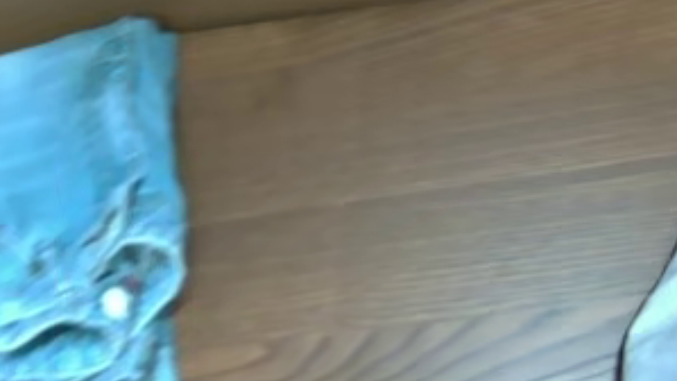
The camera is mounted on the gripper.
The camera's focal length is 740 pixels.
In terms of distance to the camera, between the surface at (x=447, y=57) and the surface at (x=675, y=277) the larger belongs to the surface at (x=447, y=57).
